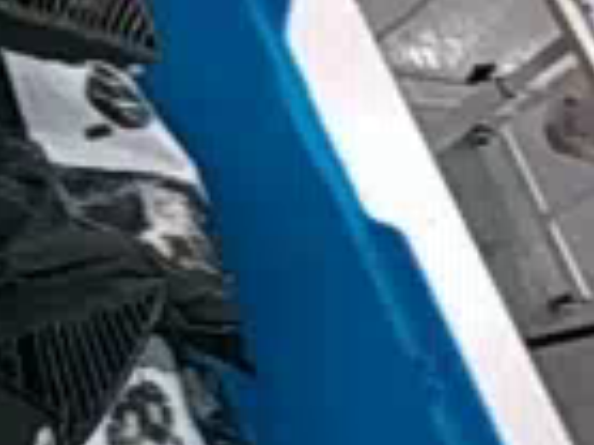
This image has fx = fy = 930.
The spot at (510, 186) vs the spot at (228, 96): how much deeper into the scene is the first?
202.6 centimeters

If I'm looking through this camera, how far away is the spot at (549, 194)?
246.1 centimeters

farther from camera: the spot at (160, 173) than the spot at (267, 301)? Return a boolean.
False

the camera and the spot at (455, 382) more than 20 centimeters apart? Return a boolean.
True

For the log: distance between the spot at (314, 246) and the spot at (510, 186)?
211.9 centimeters

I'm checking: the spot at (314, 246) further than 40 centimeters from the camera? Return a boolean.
False

